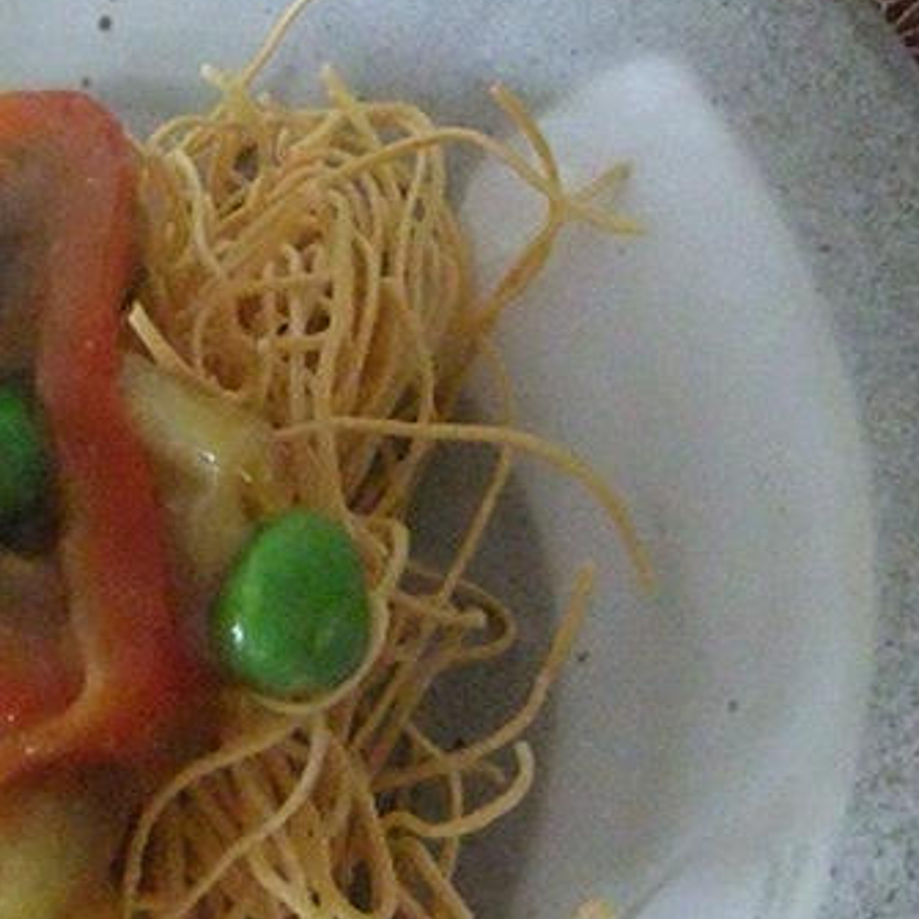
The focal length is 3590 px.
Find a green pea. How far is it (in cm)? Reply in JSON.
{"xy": [294, 607], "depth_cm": 26.4}
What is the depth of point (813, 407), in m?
0.26
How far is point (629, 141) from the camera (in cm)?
28.3
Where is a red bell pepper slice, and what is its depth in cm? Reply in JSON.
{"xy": [86, 440], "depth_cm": 27.4}
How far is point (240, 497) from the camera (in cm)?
27.2
